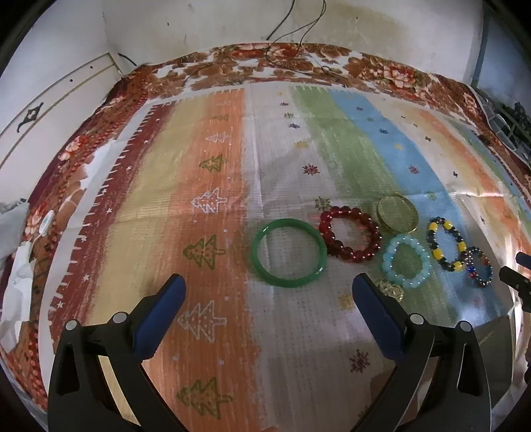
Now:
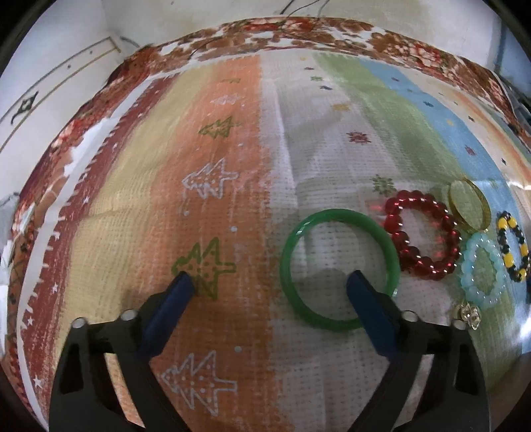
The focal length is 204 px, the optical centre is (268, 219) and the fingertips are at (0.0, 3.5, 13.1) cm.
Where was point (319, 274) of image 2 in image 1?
[276, 255]
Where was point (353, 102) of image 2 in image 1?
[312, 139]
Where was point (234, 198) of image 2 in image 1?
[225, 214]
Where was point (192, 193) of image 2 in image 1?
[198, 210]
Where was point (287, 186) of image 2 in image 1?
[257, 206]
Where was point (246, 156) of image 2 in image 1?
[232, 186]
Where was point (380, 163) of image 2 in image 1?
[323, 188]
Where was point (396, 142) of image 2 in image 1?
[341, 170]
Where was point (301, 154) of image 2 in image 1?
[268, 184]
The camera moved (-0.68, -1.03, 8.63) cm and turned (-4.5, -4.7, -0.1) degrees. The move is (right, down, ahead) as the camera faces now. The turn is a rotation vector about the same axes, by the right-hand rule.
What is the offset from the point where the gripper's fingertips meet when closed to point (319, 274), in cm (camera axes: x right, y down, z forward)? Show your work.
In image 1: (276, 255)
Lens distortion: small
Corrected for the turn = (276, 255) rotated by (4.5, 4.7, 0.1) degrees = (293, 239)
Disparity in y = 239 - 274 = -35 px
Pixels from centre = 239 - 219 = 20 px
Depth = (focal length * move down - pixels from centre * move ahead) / disparity = (204 * (-1.03) - 20 * 8.63) / (-35) = (-210.12 - 172.6) / (-35) = -382.72 / (-35) = 10.9 cm
Right of the camera ~ 2.9 cm
Down from the camera ~ 3.1 cm
From the fingertips = (right, down, depth) - fingertips = (2.9, 3.1, 10.9) - (0.0, 3.5, 13.1) = (2.9, -0.4, -2.2) cm
Would closing now pinch that exact spot? maybe
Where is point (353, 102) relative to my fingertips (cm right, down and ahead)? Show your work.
In image 1: (312, 139)
Lens distortion: too large to triangulate
Estimated depth ~ 20.9 cm
Right of the camera ~ 10.6 cm
Down from the camera ~ -14.6 cm
From the fingertips = (right, down, depth) - fingertips = (10.6, -14.6, 20.9) - (0.0, 3.5, 13.1) = (10.6, -18.1, 7.8) cm
Would closing now pinch that exact spot? no
